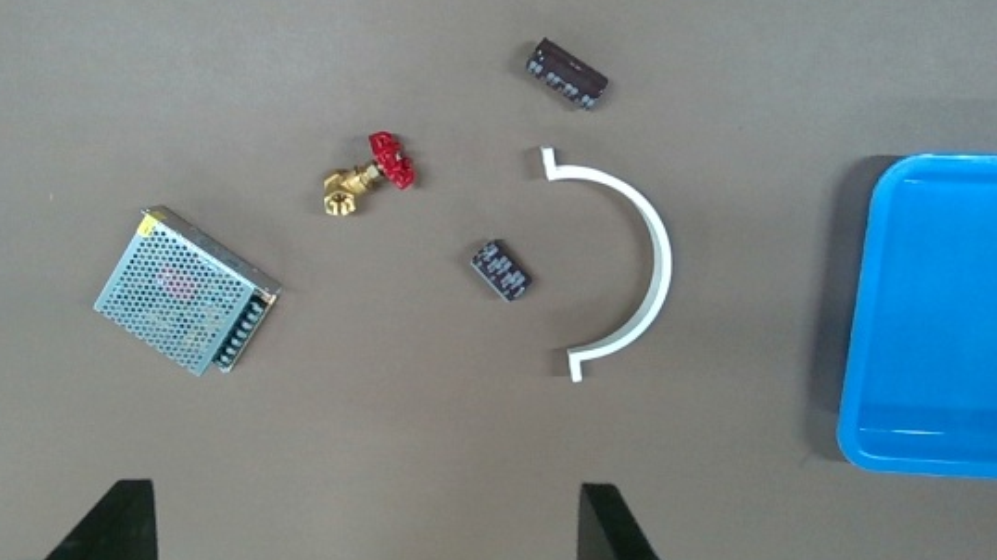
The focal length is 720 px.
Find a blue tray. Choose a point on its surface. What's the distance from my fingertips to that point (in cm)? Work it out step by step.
Where the fingertips would meet: pixel (366, 522), depth: about 16.4 cm
Blue tray: pixel (918, 414), depth: about 61.3 cm
Forward = object depth - fingertip depth = 61.3 - 16.4 = 44.9 cm
Right of the fingertips: about 44.6 cm
Down from the fingertips: about 7.9 cm
Distance = sqrt(forward^2 + right^2 + down^2) = sqrt(44.9^2 + 44.6^2 + 7.9^2) = 63.8 cm
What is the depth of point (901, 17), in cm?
55.7
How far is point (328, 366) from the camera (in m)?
0.646
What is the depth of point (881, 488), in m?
0.631
